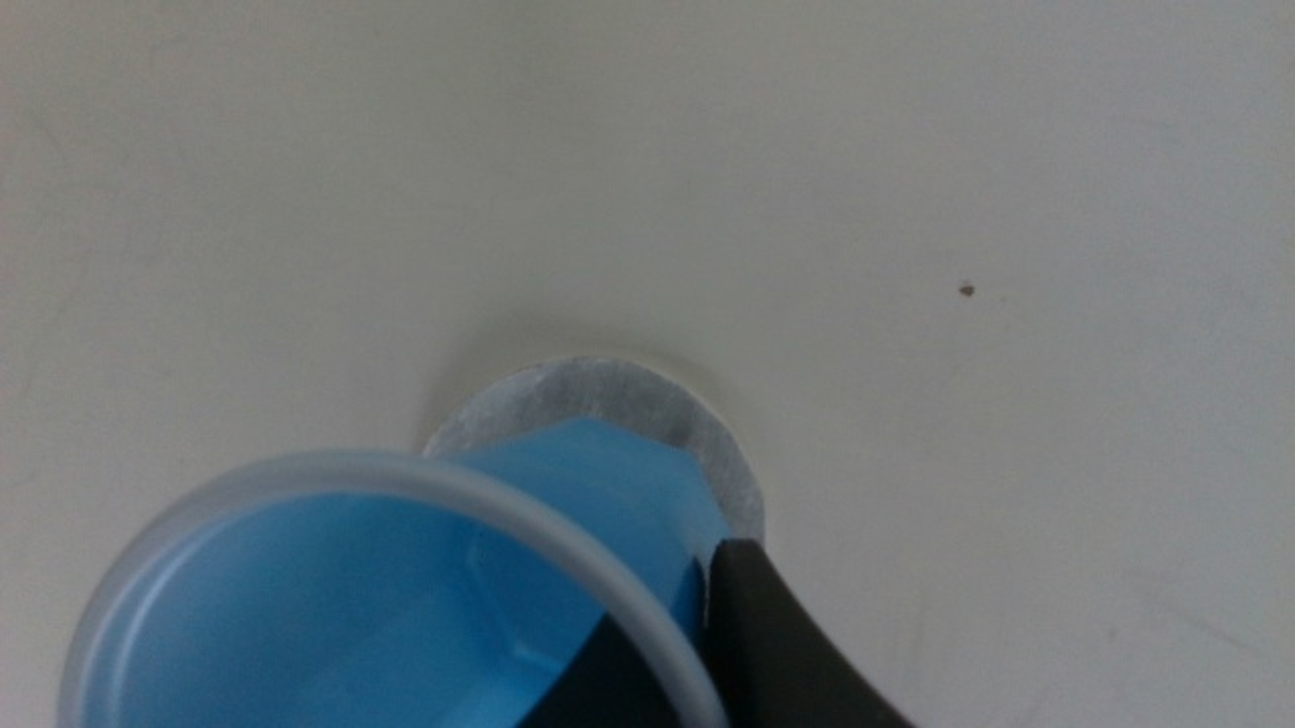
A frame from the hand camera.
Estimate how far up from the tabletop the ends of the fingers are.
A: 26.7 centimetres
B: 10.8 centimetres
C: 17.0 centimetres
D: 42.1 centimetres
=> B
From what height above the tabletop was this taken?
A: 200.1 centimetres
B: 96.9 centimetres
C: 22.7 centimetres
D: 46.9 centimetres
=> C
